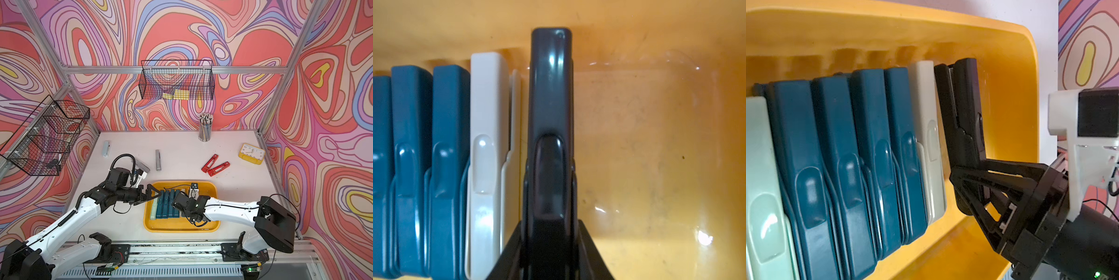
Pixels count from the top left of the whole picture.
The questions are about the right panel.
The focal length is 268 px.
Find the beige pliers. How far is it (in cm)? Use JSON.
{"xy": [926, 121], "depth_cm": 23.1}
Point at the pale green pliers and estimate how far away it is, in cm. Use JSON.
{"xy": [748, 170], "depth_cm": 13.4}
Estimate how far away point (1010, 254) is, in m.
0.22
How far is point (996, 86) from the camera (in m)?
0.35
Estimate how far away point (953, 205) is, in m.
0.33
